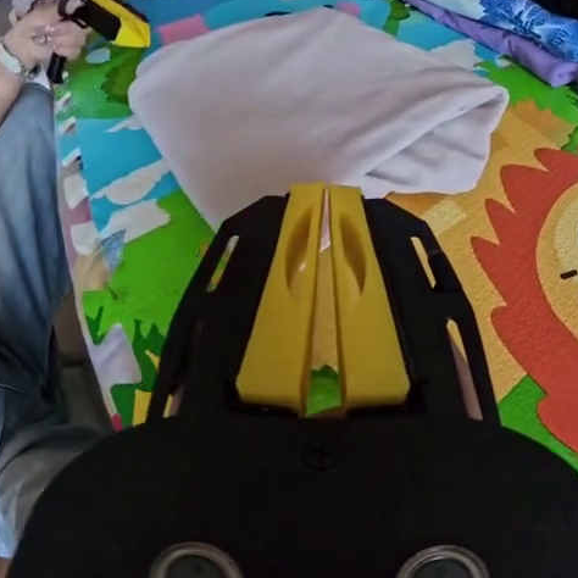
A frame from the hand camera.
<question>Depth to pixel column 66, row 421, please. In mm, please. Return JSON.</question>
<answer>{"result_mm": 536}</answer>
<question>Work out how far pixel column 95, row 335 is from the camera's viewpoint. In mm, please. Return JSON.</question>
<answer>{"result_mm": 251}</answer>
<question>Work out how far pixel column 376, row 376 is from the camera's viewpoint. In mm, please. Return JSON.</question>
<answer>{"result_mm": 68}</answer>
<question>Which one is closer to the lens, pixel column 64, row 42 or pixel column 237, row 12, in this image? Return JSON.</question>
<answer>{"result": "pixel column 64, row 42"}</answer>
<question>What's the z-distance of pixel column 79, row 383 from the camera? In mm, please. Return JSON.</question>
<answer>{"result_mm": 837}</answer>
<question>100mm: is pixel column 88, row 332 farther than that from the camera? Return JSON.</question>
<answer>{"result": true}</answer>
